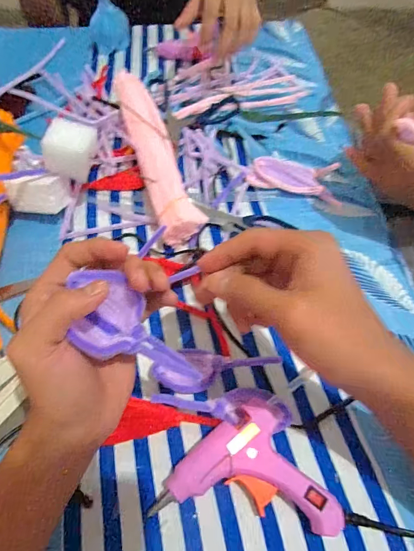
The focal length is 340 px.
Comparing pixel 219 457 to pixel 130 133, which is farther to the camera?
pixel 130 133

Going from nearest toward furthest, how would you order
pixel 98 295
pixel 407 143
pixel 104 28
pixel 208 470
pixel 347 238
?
pixel 98 295
pixel 208 470
pixel 407 143
pixel 347 238
pixel 104 28

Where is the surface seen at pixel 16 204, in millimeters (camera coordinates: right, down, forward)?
(-233, -87, 404)

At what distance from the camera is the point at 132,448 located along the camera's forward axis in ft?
0.964

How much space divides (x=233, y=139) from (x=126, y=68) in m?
0.271

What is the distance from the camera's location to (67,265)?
236mm

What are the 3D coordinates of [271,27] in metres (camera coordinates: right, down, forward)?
(0.125, -0.494, 0.715)

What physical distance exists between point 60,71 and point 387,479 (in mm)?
733

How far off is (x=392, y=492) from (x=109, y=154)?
0.489 meters

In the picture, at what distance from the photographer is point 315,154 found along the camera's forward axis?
1.717ft

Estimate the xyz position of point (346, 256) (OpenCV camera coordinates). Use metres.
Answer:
(0.161, -0.021, 0.414)

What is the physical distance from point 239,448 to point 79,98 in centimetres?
56.2

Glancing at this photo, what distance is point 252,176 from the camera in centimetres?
47.1

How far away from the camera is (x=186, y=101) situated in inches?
21.77

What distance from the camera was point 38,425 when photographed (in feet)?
0.641

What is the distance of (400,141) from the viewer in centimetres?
34.8

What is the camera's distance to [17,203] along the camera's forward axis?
0.404 metres

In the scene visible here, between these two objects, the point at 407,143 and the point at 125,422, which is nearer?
the point at 125,422

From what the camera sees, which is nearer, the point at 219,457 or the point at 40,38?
the point at 219,457

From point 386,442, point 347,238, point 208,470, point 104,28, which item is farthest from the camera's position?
point 104,28

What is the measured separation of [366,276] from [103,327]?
0.300 m

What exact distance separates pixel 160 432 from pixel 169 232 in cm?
21.1

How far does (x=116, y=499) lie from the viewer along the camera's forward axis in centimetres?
27.3
